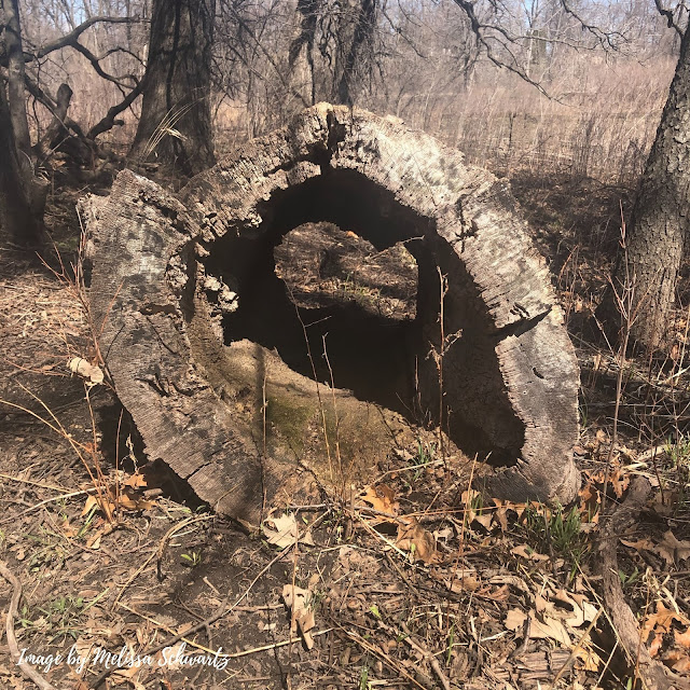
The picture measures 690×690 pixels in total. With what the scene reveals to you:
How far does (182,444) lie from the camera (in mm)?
2236

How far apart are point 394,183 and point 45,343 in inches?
110

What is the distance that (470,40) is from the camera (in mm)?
7590

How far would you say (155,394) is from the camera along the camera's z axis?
7.24 ft

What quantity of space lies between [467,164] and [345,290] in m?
2.63

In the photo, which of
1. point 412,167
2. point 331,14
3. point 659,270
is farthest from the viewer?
point 331,14

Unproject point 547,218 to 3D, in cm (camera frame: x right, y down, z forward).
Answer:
(243, -152, 621)

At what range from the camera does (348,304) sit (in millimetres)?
4422

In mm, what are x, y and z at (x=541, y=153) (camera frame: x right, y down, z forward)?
(3058, -2974, 8031)

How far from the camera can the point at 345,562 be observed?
2.20 metres

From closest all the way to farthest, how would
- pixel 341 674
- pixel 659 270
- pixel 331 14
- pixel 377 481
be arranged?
pixel 341 674 → pixel 377 481 → pixel 659 270 → pixel 331 14

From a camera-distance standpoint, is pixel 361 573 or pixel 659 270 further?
pixel 659 270

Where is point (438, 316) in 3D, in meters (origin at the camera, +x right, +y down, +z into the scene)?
(0.49, -0.15, 2.70)

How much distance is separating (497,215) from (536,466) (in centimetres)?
109

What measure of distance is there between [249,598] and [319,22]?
7.49m

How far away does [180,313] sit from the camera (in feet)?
7.24

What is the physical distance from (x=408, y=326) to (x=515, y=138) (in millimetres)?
6744

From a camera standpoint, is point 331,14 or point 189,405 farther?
point 331,14

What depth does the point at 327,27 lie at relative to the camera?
23.6ft

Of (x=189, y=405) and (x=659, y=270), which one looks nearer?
(x=189, y=405)

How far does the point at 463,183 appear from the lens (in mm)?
2102

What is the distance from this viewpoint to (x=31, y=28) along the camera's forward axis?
14484 mm

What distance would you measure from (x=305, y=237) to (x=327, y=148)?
3.90 meters
